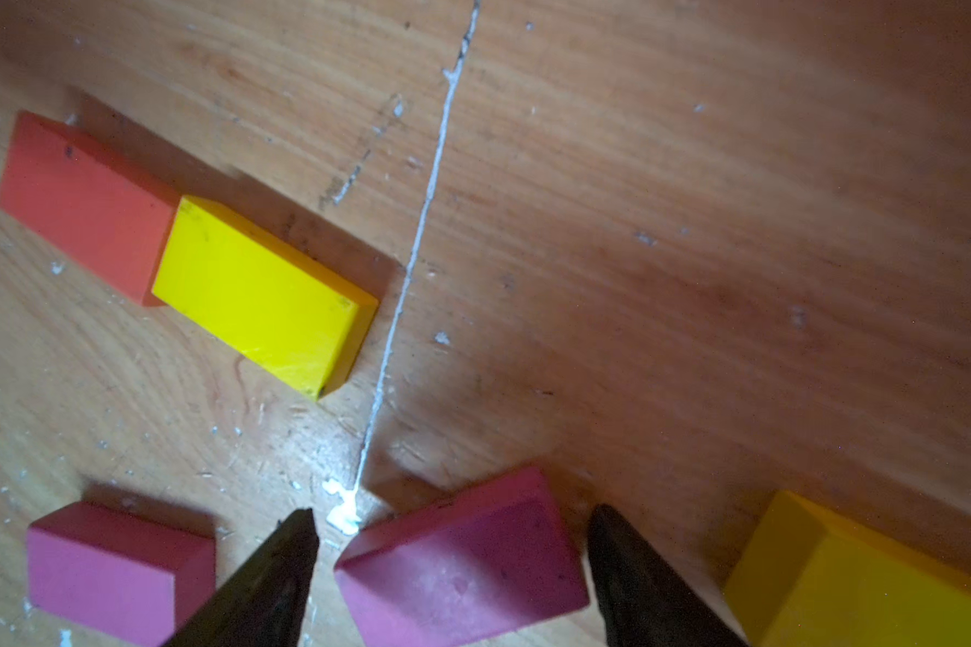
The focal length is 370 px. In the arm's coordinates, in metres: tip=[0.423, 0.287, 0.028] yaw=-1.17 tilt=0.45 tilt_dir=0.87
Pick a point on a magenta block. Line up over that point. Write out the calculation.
Magenta block: pixel (462, 571)
Where the gripper would land: (456, 530)
Offset right in the picture ≈ 0.002 m
Offset up in the picture ≈ -0.007 m
Picture right, in the arm's axes = (cos(yaw), sin(yaw)) = (cos(-1.17), sin(-1.17)) = (0.390, -0.921)
Picture up, in the arm's axes = (-sin(yaw), cos(yaw)) = (0.921, 0.390)
Move = offset right × picture right + offset up × picture up = 0.002 × (0.390, -0.921) + (-0.007) × (0.921, 0.390) = (-0.006, -0.005) m
New position = tip + move = (0.423, 0.287) + (-0.006, -0.005) = (0.417, 0.282) m
Length of the move = √((-0.006)² + (-0.005)²) = 0.008 m
Lined up already (within 0.02 m)? 0.008 < 0.02, so yes
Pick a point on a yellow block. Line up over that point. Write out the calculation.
Yellow block: pixel (827, 587)
Where the gripper would land: (456, 530)
Offset right in the picture ≈ 0.078 m
Offset up in the picture ≈ 0.002 m
Picture right, in the arm's axes = (cos(yaw), sin(yaw)) = (cos(-1.17), sin(-1.17)) = (0.390, -0.921)
Picture up, in the arm's axes = (-sin(yaw), cos(yaw)) = (0.921, 0.390)
Move = offset right × picture right + offset up × picture up = 0.078 × (0.390, -0.921) + 0.002 × (0.921, 0.390) = (0.032, -0.071) m
New position = tip + move = (0.423, 0.287) + (0.032, -0.071) = (0.455, 0.216) m
Length of the move = √(0.032² + (-0.071)²) = 0.078 m
Lined up already (within 0.02 m)? 0.078 ≥ 0.02, so no
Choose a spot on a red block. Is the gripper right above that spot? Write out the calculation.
Red block: pixel (80, 195)
Where the gripper would land: (456, 530)
Offset right in the picture ≈ -0.116 m
Offset up in the picture ≈ 0.083 m
Picture right, in the arm's axes = (cos(yaw), sin(yaw)) = (cos(-1.17), sin(-1.17)) = (0.390, -0.921)
Picture up, in the arm's axes = (-sin(yaw), cos(yaw)) = (0.921, 0.390)
Move = offset right × picture right + offset up × picture up = -0.116 × (0.390, -0.921) + 0.083 × (0.921, 0.390) = (0.031, 0.139) m
New position = tip + move = (0.423, 0.287) + (0.031, 0.139) = (0.454, 0.426) m
Length of the move = √(0.031² + 0.139²) = 0.142 m
Lined up (within 0.02 m)? 0.142 ≥ 0.02, so no
